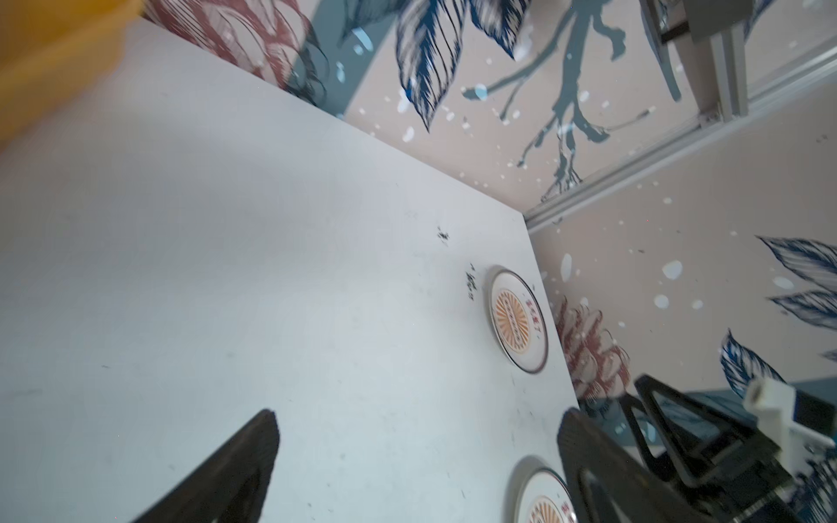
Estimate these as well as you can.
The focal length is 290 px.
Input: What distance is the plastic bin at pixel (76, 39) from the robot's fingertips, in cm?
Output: 30.6 cm
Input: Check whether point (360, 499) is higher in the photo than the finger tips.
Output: no
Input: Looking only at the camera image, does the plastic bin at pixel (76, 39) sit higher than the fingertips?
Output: yes
